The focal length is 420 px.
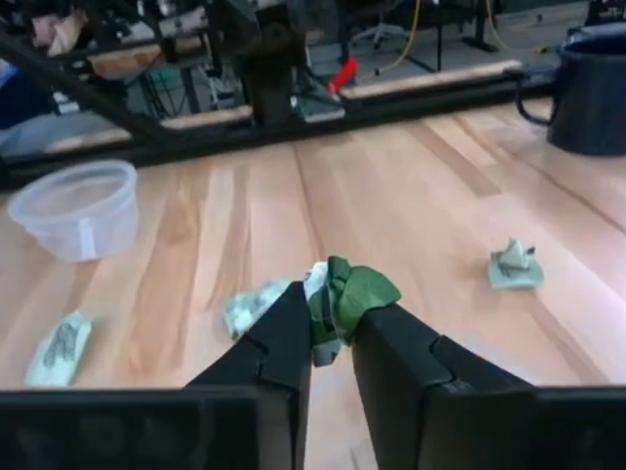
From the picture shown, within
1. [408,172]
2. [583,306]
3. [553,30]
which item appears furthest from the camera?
[553,30]

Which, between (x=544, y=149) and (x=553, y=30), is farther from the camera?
(x=553, y=30)

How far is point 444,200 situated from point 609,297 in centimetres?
14.6

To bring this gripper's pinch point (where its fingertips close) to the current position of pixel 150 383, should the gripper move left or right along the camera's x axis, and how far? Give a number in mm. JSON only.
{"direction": "left", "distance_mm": 102}

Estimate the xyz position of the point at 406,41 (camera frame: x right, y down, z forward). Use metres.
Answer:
(0.763, -1.589, 3.470)

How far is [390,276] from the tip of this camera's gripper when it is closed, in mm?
193

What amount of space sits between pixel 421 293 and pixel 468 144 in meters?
0.238

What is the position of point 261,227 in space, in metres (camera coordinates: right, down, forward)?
(-0.045, -0.006, 0.368)

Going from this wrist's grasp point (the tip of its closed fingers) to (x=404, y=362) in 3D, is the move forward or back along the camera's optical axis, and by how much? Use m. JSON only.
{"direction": "back", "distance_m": 0.041}

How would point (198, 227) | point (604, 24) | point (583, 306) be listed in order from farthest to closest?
point (604, 24)
point (198, 227)
point (583, 306)

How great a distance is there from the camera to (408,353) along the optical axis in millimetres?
70

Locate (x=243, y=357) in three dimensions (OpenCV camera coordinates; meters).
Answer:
(-0.011, 0.019, 0.067)

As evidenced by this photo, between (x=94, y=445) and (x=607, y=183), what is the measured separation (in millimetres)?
423

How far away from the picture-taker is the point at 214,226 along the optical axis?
1.243ft

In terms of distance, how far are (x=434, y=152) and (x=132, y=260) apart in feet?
1.032

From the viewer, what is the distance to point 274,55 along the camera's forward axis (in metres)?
0.476

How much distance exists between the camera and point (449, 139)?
0.469m

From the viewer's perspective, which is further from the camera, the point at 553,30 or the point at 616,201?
the point at 553,30

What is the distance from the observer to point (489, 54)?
3302mm

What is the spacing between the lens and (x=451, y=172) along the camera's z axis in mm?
406

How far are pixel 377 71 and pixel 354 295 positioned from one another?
3301 millimetres

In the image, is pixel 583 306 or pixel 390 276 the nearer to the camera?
pixel 583 306

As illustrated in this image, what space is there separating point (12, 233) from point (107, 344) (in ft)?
0.758

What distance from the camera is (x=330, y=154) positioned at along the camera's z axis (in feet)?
1.547

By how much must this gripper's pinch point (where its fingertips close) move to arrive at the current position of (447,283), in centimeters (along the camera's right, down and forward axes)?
(8.2, 1.4, 17.3)

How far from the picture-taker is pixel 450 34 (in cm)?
381.1

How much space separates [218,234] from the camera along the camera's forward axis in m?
0.366
